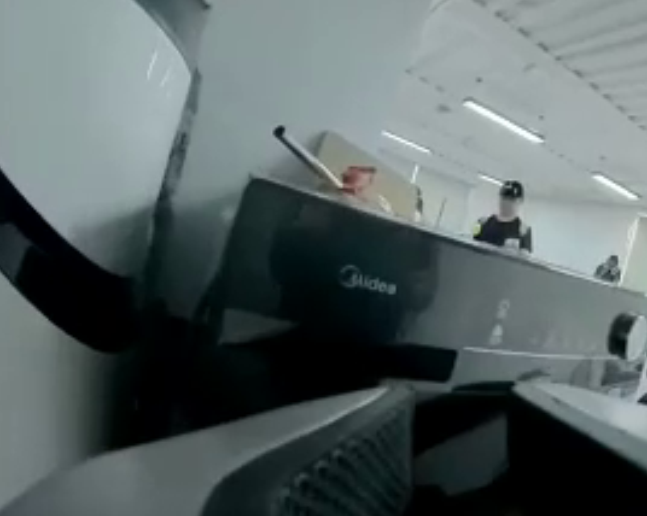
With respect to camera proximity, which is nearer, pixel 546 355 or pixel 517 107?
pixel 546 355

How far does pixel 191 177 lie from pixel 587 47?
3.164 metres

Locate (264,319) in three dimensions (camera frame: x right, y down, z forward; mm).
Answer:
(-43, 45, 281)

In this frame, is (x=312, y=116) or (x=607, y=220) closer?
(x=312, y=116)

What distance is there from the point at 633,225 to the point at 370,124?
5.482m

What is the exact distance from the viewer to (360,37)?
1.671m

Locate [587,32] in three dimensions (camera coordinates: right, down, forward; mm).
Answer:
(1986, -1845, 2045)

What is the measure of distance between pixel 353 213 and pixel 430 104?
4.764m

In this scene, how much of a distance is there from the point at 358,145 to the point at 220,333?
1.717 meters

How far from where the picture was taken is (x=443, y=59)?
348.6cm

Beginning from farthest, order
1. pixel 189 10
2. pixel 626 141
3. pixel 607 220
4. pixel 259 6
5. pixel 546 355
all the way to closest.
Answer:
pixel 607 220 → pixel 626 141 → pixel 259 6 → pixel 189 10 → pixel 546 355

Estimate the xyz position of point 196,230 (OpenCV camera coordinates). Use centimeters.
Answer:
(-58.4, -11.9, 176.5)

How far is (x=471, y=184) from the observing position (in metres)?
5.434

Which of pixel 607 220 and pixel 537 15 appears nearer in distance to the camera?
pixel 537 15

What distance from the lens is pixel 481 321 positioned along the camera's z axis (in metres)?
0.309

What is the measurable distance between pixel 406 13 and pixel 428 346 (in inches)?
77.84

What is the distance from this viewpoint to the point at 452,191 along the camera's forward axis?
5.501 meters

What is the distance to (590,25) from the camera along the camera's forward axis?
194.6 cm

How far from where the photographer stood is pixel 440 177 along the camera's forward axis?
17.826 feet

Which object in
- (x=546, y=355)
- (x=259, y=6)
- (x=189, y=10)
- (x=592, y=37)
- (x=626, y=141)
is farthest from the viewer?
(x=626, y=141)

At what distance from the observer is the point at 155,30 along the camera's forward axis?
1.313 feet

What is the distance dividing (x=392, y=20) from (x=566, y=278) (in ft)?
6.087

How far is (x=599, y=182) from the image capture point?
186.87 inches
